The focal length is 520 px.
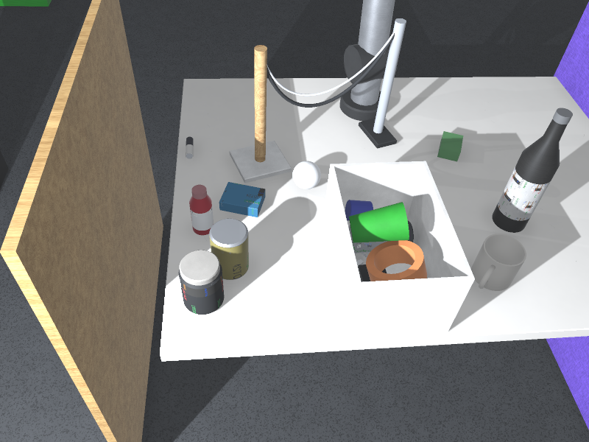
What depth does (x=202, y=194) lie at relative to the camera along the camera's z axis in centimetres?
106.0

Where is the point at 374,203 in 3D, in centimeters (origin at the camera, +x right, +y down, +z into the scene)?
(17.5, -3.8, 114.8)

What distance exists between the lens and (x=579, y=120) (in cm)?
150.2

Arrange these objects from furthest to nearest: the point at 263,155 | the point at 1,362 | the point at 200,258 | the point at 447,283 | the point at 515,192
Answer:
1. the point at 1,362
2. the point at 263,155
3. the point at 515,192
4. the point at 200,258
5. the point at 447,283

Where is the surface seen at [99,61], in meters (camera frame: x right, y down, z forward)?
(-0.428, -0.350, 1.152)

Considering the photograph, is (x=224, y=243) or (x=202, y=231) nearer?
(x=224, y=243)

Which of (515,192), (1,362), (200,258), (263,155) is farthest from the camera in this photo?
(1,362)

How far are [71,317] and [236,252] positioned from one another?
0.309 m

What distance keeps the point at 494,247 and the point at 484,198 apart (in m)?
0.200

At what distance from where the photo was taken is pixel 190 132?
53.98 inches

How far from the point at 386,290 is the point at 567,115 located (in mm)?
492

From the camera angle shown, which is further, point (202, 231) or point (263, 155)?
point (263, 155)

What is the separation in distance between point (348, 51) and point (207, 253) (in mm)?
707

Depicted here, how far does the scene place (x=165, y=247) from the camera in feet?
6.365

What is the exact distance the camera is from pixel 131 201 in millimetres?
1437

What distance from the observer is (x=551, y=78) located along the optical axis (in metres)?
1.649

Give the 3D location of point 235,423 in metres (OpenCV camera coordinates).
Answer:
(-0.169, 0.585, 1.513)

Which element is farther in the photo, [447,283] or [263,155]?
[263,155]

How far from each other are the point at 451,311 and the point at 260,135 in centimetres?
58.4

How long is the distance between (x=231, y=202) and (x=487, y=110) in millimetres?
824

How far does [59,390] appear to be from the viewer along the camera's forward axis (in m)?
1.554

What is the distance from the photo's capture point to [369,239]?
3.216ft

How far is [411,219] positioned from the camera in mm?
1161
